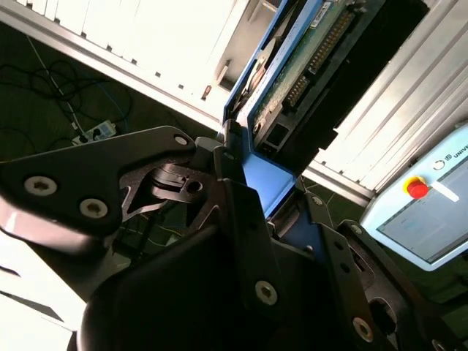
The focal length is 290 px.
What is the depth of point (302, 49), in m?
0.13
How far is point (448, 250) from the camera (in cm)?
56.7
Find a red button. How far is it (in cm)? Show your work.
Location: (417, 189)
Edges: (411, 183), (424, 196)
Size in the image = sqrt((424 - 411)**2 + (196 - 183)**2) = 18 px
Physical size ~ 3.1 cm
Depth = focal length * physical size / size in the image = 290 * 3.1 / 18 = 49.9 cm
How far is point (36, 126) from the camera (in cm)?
139.3
